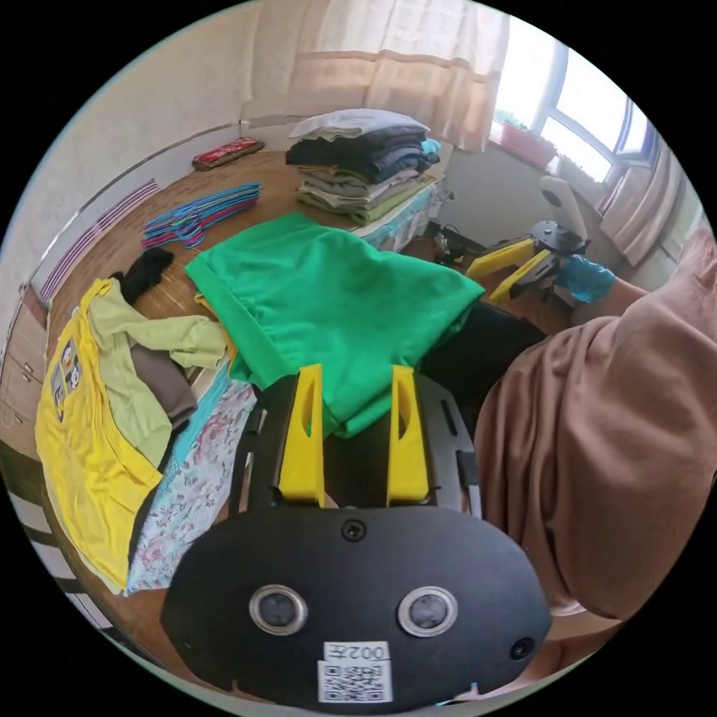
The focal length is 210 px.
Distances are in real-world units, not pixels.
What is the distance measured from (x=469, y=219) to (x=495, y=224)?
0.243 meters

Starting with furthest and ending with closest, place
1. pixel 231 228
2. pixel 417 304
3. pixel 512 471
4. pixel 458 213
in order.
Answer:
pixel 458 213 > pixel 231 228 > pixel 417 304 > pixel 512 471

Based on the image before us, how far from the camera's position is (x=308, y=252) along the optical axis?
440mm

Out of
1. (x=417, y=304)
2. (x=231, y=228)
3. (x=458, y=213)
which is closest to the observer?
(x=417, y=304)

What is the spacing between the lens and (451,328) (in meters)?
0.325

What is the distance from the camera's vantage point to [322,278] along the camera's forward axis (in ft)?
1.381

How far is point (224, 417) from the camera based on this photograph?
0.418 meters

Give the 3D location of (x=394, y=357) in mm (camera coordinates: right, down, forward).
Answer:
(45, -11, 293)

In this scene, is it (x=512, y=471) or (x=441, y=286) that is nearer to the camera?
(x=512, y=471)

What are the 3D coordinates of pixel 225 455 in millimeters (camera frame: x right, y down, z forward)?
(-383, 250, 481)

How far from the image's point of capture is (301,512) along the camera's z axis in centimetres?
4.9

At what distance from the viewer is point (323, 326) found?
365mm

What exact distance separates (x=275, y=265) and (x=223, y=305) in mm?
156

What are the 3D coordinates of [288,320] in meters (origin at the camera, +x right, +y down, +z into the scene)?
(-0.138, -0.084, 0.372)

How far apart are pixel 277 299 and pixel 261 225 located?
34.8 centimetres

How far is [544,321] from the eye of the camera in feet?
4.735

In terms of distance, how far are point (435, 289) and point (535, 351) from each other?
0.194 m

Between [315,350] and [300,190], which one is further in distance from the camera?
[300,190]

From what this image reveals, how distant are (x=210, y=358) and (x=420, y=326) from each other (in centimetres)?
36.9

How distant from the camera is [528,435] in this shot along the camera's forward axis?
7.57 inches

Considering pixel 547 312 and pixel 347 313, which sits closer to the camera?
pixel 347 313

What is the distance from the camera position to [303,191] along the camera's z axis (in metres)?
0.612

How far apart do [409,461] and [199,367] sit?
423mm
